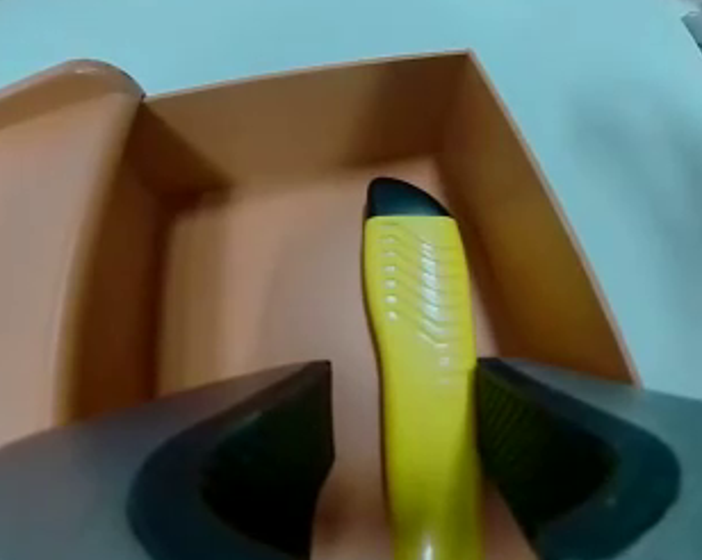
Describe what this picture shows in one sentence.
A gripper's two dark-padded fingers are on either side of a yellow utility knife with a black end, over an open orange-brown box.

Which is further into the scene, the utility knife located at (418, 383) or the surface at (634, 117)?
surface at (634, 117)

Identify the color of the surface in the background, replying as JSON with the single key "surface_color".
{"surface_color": "pale blue"}

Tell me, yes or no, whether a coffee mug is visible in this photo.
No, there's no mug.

